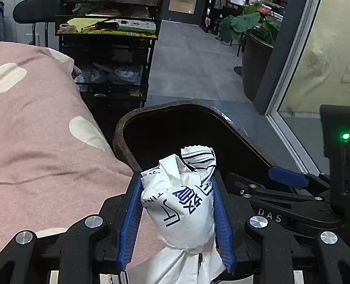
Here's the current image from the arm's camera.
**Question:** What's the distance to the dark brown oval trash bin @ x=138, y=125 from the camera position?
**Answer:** That's 0.395 meters.

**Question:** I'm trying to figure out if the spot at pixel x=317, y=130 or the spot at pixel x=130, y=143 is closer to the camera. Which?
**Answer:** The spot at pixel x=130, y=143 is the nearer one.

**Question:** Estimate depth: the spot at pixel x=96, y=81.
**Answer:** Looks like 0.804 meters.

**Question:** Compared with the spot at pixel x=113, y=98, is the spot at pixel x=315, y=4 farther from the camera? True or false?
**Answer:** True

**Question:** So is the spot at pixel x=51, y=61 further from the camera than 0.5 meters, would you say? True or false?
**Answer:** False

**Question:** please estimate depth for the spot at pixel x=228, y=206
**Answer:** Looks like 0.092 meters.

